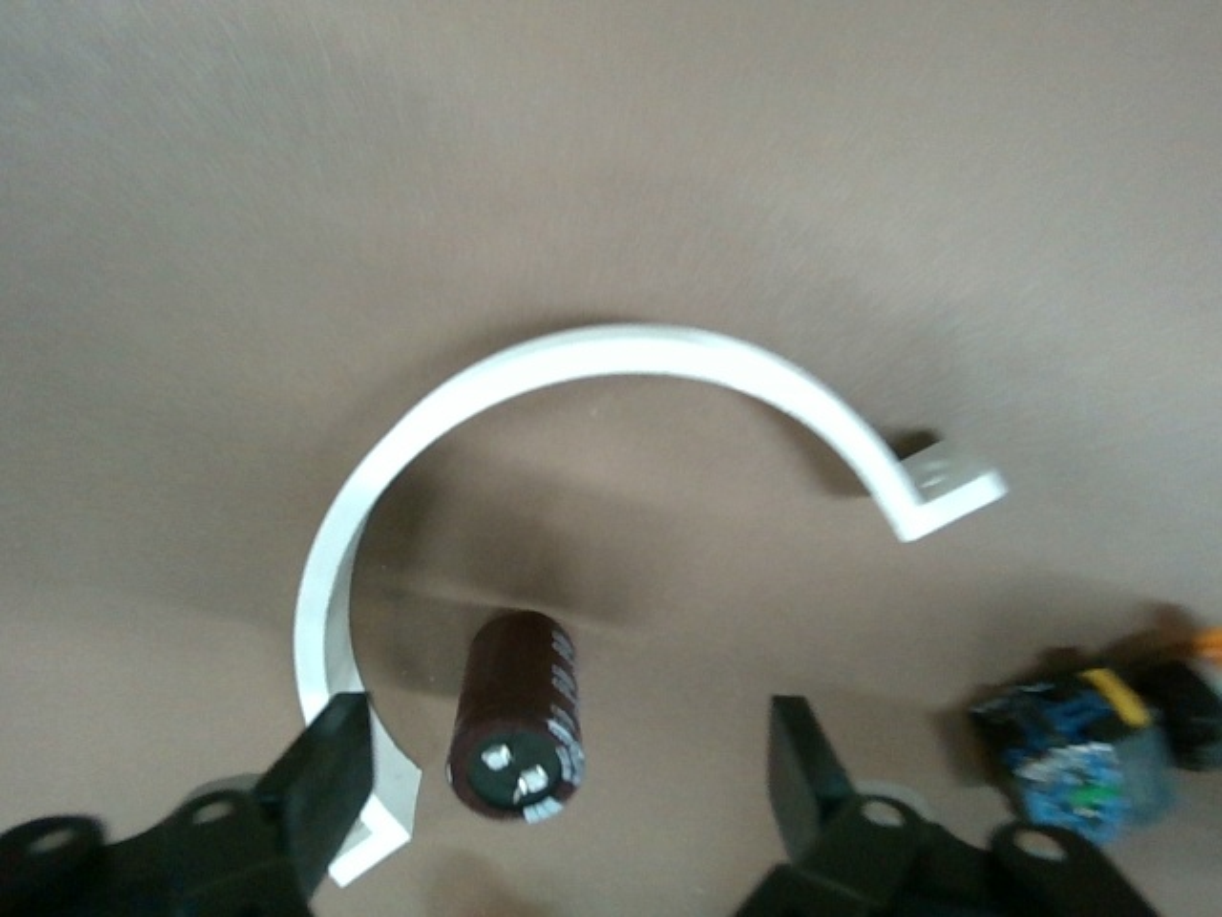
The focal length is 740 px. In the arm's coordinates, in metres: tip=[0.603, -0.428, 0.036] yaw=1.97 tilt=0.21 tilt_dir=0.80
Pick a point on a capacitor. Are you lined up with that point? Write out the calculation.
Capacitor: at (518, 717)
Spot straight below the gripper: (570, 746)
Gap right in the picture: about -0.011 m
Gap up in the picture: about 0.012 m
Picture right, in the arm's axes = (cos(yaw), sin(yaw)) = (cos(1.97), sin(1.97)) = (-0.389, 0.921)
Picture up, in the arm's axes = (-sin(yaw), cos(yaw)) = (-0.921, -0.389)
Move = gap right * picture right + gap up * picture up = -0.011 * (-0.389, 0.921) + 0.012 * (-0.921, -0.389) = (-0.007, -0.015) m
New position = tip + move = (0.603, -0.428) + (-0.007, -0.015) = (0.596, -0.443) m
Length of the move = sqrt((-0.007)^2 + (-0.015)^2) = 0.017 m
Lined up (within 0.02 m)? 0.017 < 0.02, so yes
